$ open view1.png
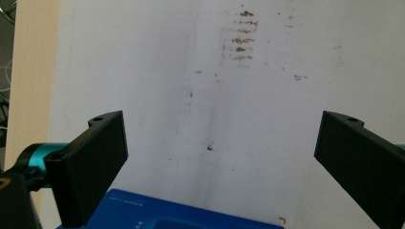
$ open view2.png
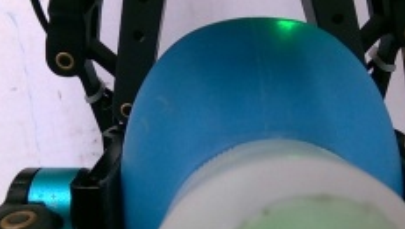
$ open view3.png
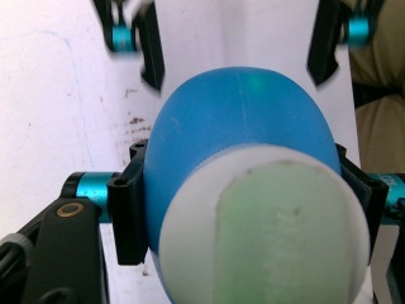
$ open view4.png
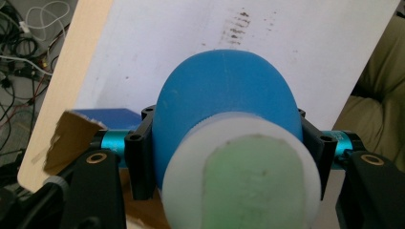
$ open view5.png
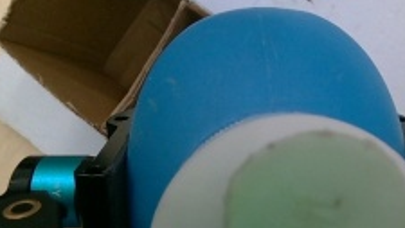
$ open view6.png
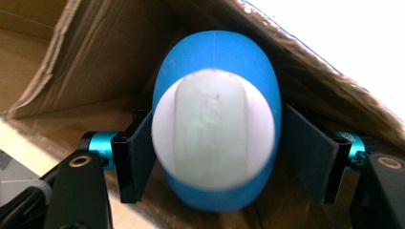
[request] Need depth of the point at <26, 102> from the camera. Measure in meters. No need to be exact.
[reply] approximately 0.09 m
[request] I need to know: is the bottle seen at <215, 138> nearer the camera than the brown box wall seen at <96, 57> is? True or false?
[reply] true
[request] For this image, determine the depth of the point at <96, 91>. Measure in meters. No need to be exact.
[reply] approximately 0.14 m
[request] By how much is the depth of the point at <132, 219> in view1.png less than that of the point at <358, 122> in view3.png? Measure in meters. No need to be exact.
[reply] 0.19 m
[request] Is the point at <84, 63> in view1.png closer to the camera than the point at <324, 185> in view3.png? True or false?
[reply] false
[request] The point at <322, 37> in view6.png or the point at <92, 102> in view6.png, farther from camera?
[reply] the point at <322, 37> in view6.png
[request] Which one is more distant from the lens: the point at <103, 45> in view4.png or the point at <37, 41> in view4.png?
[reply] the point at <37, 41> in view4.png
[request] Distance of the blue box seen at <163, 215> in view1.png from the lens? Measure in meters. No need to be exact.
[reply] approximately 0.26 m
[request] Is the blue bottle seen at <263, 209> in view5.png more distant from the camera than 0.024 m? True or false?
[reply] true
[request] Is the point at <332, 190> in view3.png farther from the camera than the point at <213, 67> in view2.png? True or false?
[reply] false
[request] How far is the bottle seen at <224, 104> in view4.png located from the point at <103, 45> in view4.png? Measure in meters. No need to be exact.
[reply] approximately 0.44 m
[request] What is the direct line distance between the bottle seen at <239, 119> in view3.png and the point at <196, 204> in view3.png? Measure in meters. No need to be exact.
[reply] approximately 0.03 m
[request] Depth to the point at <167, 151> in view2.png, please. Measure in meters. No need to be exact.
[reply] approximately 0.08 m
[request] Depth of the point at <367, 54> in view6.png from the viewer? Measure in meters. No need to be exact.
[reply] approximately 0.22 m
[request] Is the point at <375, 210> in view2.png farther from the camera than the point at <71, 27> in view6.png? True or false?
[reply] false
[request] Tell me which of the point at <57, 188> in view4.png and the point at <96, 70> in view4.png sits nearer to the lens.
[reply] the point at <57, 188> in view4.png
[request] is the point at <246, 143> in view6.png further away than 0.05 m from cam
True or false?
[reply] true
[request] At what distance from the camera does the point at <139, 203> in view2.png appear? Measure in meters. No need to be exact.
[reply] approximately 0.08 m
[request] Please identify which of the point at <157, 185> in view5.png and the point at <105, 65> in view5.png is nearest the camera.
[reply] the point at <157, 185> in view5.png
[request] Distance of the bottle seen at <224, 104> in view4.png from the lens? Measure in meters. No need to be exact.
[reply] approximately 0.08 m
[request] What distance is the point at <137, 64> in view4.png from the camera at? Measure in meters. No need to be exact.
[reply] approximately 0.43 m
